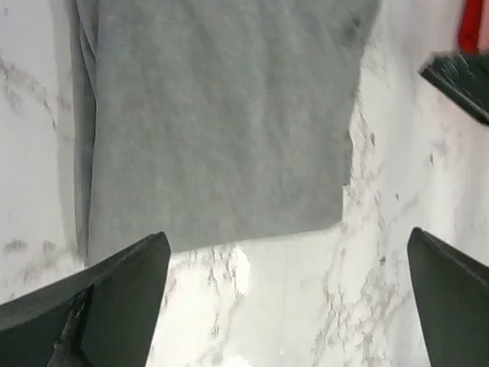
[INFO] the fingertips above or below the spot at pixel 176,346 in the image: Above
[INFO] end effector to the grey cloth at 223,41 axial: 18.3cm
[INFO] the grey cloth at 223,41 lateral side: Left
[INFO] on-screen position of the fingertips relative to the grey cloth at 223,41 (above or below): Below
